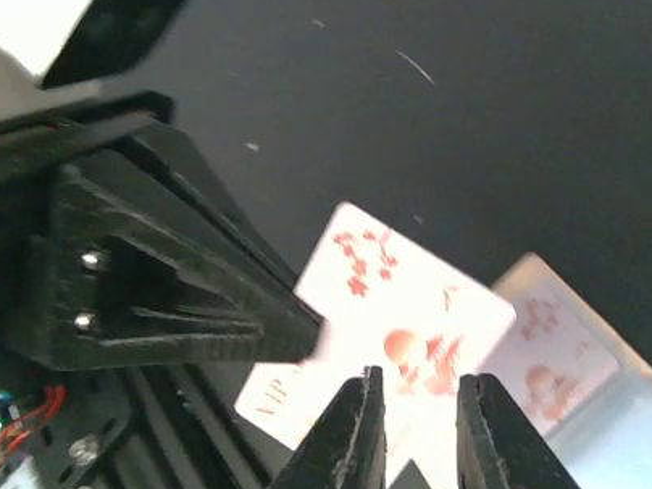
what's the forward distance to the white VIP card at (402, 313) from the fingertips along the gripper's axis
(in millimetres) Just the number. -> 67
What left-right shift would put the TCP in line with the white VIP card at (402, 313)? (in millimetres) -> 4 left
